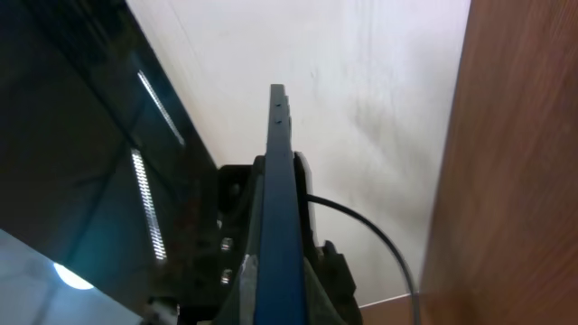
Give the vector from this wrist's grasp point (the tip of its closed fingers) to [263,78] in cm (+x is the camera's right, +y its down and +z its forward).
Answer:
(-3.0, -14.2, 28.8)

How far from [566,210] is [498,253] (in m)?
0.161

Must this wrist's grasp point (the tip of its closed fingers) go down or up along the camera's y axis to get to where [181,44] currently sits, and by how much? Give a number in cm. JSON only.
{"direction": "up", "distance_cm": 17.1}

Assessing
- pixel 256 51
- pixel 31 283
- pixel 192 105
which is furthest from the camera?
pixel 31 283

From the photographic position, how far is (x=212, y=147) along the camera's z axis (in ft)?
1.458

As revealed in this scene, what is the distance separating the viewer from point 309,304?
2.40 inches

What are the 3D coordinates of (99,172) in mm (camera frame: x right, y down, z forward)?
(-390, 24, 608)

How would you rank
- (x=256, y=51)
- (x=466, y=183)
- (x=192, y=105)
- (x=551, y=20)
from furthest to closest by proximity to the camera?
1. (x=466, y=183)
2. (x=192, y=105)
3. (x=256, y=51)
4. (x=551, y=20)

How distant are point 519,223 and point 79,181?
0.772 m

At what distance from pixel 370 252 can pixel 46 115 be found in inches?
28.81

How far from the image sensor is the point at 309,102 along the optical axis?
1.364 feet

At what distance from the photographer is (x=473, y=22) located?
0.354m

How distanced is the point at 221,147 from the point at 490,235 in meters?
0.426

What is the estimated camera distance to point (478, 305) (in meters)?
0.533

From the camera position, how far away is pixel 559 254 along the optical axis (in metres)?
0.316

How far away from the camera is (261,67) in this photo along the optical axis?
0.372m

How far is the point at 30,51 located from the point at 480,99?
0.649 metres

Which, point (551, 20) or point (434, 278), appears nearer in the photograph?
point (551, 20)

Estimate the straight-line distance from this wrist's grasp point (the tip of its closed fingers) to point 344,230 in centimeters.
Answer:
57.6

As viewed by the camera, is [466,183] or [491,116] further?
[466,183]

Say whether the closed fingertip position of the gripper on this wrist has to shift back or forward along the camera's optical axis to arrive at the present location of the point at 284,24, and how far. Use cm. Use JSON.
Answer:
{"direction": "forward", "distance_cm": 24.7}

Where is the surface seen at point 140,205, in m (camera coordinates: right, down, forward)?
(-0.343, 0.104, 0.686)

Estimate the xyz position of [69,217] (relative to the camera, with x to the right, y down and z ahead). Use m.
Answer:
(-0.504, 0.130, 0.675)

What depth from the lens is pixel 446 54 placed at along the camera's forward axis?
0.394m

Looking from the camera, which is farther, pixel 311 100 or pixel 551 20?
pixel 311 100

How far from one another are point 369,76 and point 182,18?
0.245 metres

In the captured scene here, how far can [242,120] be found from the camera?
0.421 metres
